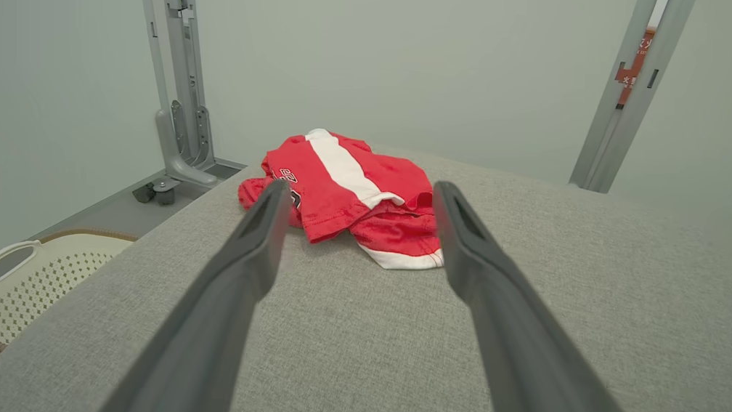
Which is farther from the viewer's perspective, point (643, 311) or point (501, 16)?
point (501, 16)

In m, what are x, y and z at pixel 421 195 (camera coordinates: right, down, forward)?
(0.054, -0.011, 0.353)

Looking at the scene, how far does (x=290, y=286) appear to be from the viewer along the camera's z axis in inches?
11.66

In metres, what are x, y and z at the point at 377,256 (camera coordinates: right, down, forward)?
(0.010, 0.043, 0.316)

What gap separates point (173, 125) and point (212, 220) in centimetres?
75.1

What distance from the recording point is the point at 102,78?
0.73 m

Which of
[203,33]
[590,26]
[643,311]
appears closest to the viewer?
[643,311]

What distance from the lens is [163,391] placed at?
0.06m

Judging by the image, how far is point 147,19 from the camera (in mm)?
796

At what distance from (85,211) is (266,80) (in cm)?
53.7

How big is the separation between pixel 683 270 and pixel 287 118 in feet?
2.79

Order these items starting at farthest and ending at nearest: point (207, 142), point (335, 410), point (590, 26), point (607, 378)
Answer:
point (207, 142) → point (590, 26) → point (607, 378) → point (335, 410)

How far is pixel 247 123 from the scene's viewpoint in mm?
1004

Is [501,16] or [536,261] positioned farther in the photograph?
[501,16]

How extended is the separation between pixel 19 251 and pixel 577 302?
826 millimetres

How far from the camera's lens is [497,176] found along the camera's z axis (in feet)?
1.59

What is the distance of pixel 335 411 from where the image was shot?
227mm

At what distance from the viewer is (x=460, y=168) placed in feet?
1.64

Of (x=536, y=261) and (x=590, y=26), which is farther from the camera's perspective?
(x=590, y=26)

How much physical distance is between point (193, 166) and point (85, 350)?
909 mm

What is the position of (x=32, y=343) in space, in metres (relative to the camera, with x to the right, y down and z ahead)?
(-0.246, 0.102, 0.252)

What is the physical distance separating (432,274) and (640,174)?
2.195 ft

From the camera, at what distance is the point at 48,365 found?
0.779 ft
